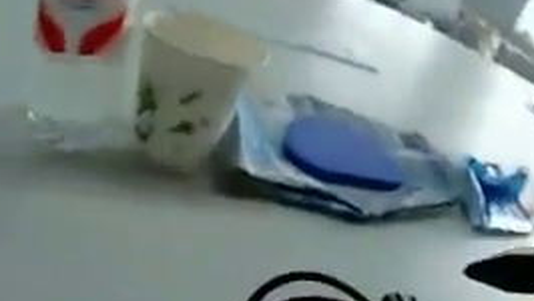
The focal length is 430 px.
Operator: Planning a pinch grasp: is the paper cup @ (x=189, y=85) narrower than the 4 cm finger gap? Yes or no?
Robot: no
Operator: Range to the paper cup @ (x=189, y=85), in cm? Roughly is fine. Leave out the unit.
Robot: 21
